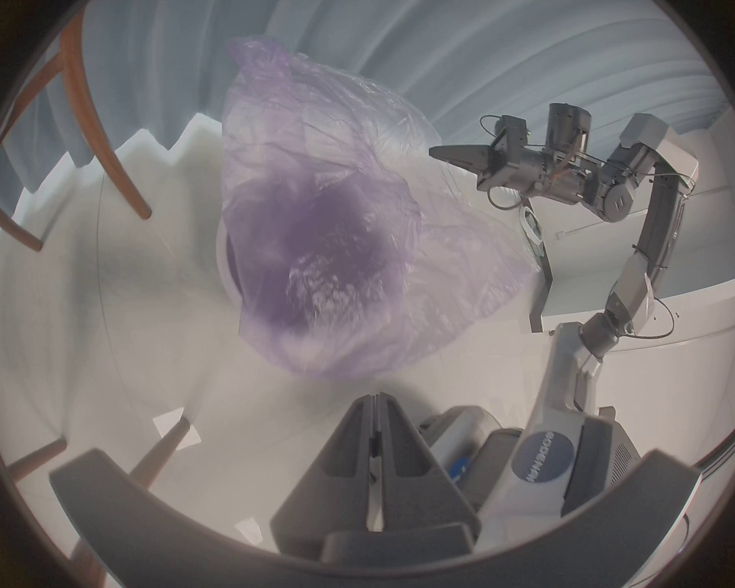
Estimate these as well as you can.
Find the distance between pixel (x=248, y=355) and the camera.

355mm.

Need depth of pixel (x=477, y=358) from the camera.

Depth: 779mm.

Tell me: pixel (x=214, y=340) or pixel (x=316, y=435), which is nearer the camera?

I'd say pixel (x=214, y=340).

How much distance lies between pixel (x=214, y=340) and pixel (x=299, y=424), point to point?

About 246mm.

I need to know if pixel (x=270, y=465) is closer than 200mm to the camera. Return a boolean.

false

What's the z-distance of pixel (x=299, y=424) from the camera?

378mm or so.

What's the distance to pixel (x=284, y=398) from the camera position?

Somewhere near 373mm.

